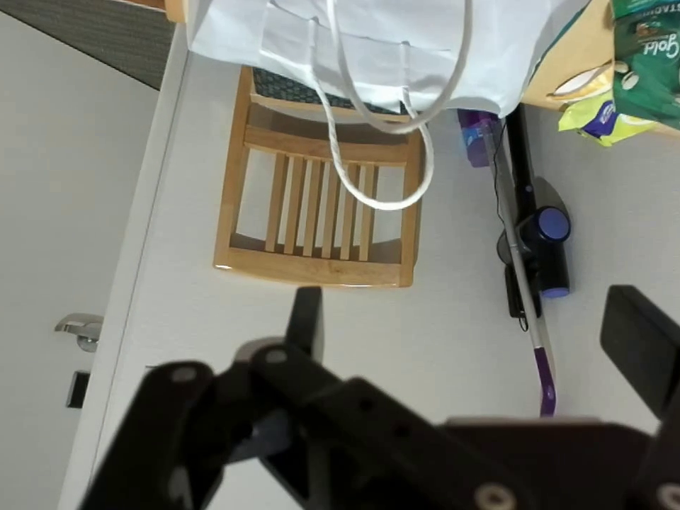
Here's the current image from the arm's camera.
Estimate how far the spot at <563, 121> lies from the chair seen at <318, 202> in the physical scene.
2.5 feet
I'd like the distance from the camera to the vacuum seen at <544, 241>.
4.3 feet
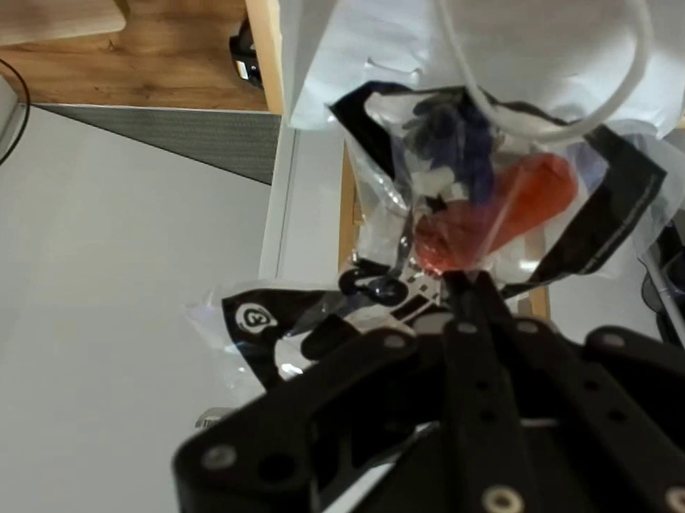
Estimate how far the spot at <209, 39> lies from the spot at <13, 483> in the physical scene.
4.3 feet
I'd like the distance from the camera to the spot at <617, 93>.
1.0 feet
